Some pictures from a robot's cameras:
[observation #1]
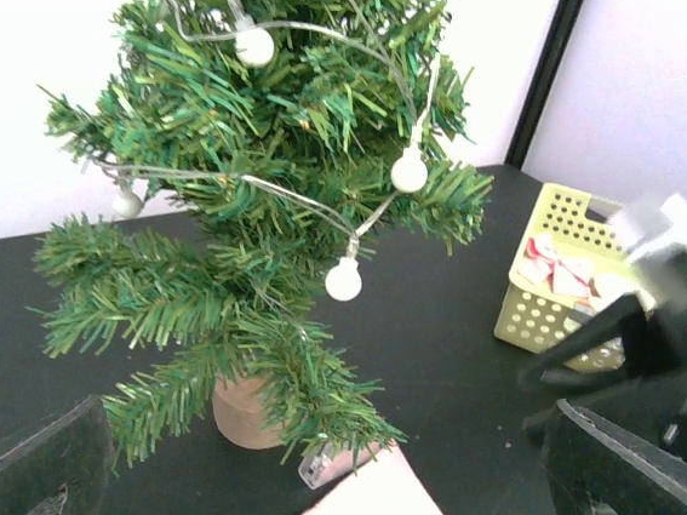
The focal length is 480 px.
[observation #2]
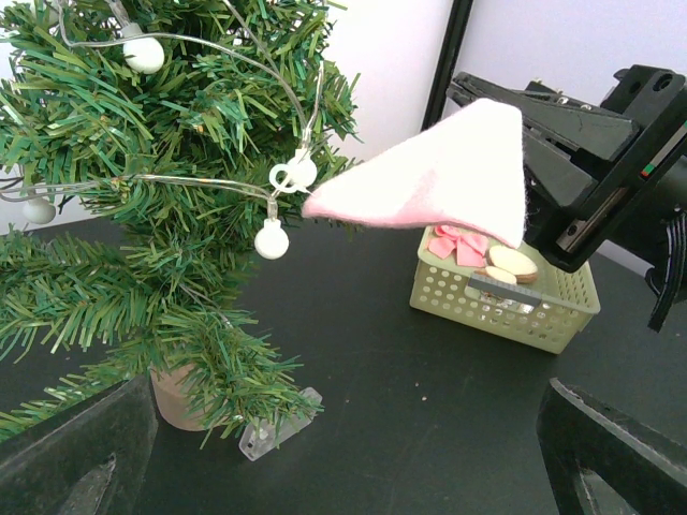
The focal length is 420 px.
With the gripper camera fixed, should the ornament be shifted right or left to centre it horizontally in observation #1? right
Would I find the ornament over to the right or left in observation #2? left
